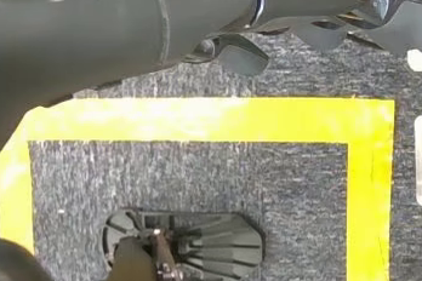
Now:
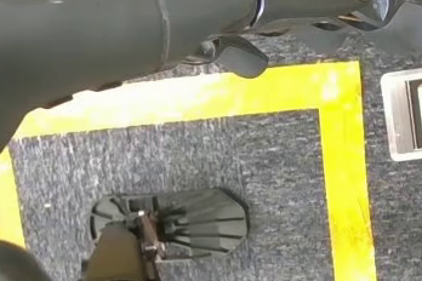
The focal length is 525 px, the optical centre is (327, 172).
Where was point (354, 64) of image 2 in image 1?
[389, 103]
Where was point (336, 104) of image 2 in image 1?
[367, 141]
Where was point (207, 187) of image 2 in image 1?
[226, 210]
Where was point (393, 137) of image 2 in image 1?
[421, 180]
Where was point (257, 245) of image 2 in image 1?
[270, 275]
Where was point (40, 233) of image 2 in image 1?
[50, 238]
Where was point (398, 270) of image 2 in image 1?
out of view
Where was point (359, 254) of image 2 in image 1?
out of view
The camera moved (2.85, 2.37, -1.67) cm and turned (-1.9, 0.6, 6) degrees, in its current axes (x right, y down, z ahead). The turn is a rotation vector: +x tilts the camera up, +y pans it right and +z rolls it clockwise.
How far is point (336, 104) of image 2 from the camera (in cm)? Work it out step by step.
Same point in image 1: (367, 141)
Lens distortion: small
Corrected for the turn = (367, 141) rotated by (1.9, -0.6, -6) degrees = (357, 120)
Shift in x = 357 − 336 = 21 px
Pixels from centre = 357 − 327 = 30 px
Depth = (focal length × move right − pixels from centre × move ahead) / shift = (525 × 2.85 − 30 × (-1.67)) / 21 = (1496.25 − (-50.1)) / 21 = 1546.35 / 21 = 73.6 cm
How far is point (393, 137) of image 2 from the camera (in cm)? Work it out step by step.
Same point in image 1: (421, 180)
Lens distortion: small
Corrected for the turn = (421, 180) rotated by (1.9, -0.6, -6) degrees = (415, 153)
Shift in x = 415 − 393 = 22 px
Pixels from centre = 415 − 327 = 88 px
Depth = (focal length × move right − pixels from centre × move ahead) / shift = (525 × 2.85 − 88 × (-1.67)) / 22 = (1496.25 − (-146.96)) / 22 = 1643.21 / 22 = 74.7 cm
